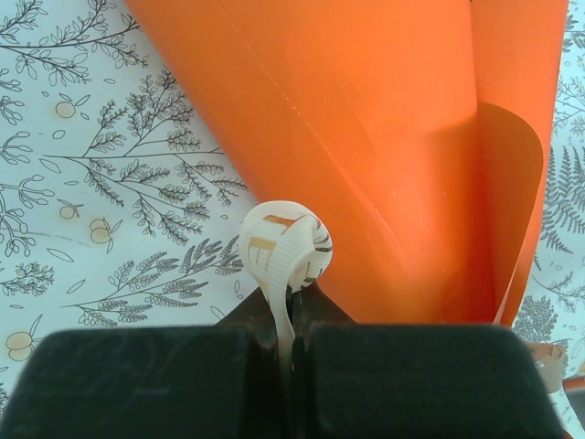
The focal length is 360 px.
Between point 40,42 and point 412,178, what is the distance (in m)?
0.207

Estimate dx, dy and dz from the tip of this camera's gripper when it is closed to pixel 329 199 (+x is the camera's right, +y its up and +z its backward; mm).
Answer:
(19, 29, -30)

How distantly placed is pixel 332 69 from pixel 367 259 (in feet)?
0.312

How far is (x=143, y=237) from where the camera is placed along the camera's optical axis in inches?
8.00

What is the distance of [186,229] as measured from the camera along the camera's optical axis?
21.1cm

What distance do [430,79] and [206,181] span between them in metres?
0.135

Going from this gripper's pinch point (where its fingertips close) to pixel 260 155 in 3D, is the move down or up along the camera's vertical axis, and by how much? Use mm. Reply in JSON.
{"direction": "up", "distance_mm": 52}

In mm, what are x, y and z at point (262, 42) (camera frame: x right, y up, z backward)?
(-12, 81, -163)

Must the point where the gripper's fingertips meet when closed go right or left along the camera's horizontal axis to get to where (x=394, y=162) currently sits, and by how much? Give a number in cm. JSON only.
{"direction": "right", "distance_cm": 5.1}

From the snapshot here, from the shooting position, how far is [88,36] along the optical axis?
0.194 metres

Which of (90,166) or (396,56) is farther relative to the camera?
(90,166)

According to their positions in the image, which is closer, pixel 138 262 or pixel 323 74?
pixel 323 74

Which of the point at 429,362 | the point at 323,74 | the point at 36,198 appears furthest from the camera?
the point at 36,198

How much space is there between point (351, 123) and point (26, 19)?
17.7cm

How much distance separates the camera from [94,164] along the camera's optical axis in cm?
19.5

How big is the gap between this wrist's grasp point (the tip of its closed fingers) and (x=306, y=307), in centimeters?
5.7

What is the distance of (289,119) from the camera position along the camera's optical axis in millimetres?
170

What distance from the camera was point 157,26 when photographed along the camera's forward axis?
179 mm

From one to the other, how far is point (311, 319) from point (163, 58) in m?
0.173

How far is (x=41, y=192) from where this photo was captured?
18.7 centimetres

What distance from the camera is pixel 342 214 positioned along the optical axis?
0.181 meters

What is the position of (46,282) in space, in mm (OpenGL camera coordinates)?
(-128, -33, -187)

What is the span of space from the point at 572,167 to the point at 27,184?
0.421 metres

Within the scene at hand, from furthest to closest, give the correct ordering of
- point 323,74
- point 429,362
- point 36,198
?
point 36,198 → point 323,74 → point 429,362

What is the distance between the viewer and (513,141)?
0.182 m

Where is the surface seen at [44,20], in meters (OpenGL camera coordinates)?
(-0.129, 0.105, -0.187)

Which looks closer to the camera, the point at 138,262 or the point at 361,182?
the point at 361,182
